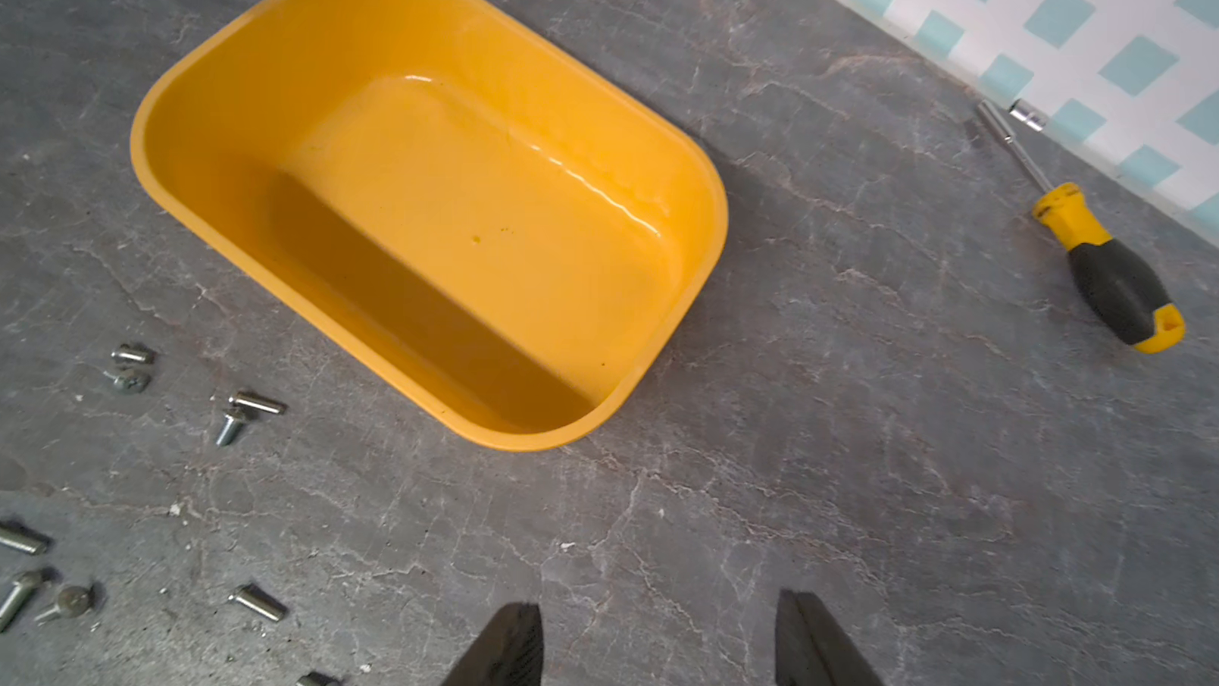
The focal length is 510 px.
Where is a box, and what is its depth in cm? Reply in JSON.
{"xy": [448, 210], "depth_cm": 29.1}
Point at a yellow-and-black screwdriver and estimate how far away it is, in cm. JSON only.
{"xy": [1108, 272], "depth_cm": 31.1}
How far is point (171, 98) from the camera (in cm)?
22.6
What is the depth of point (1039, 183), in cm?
34.8
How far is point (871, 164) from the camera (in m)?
0.345
